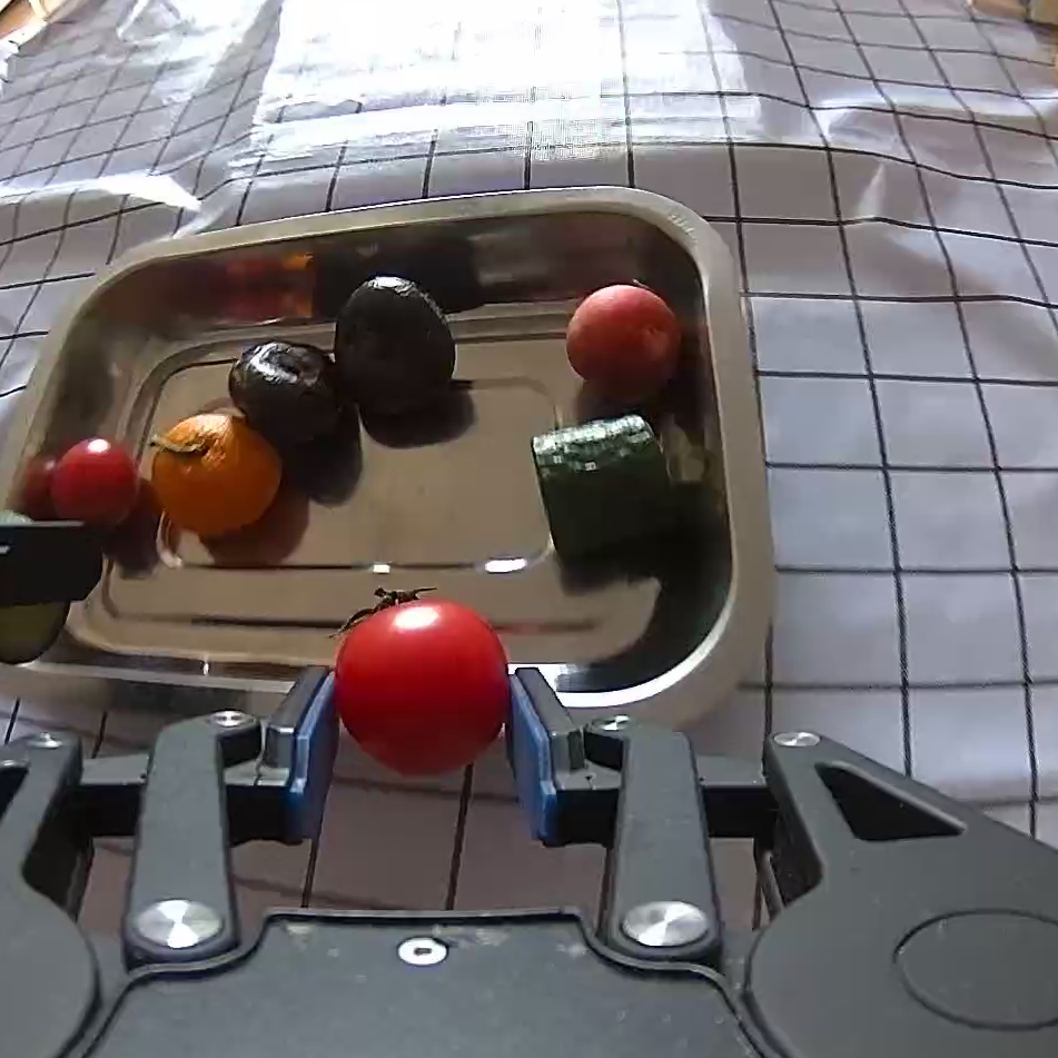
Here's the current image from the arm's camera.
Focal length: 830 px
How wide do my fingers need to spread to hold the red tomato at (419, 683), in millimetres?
My estimate is 28 millimetres.
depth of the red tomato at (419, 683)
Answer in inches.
Roughly 4.9 inches.
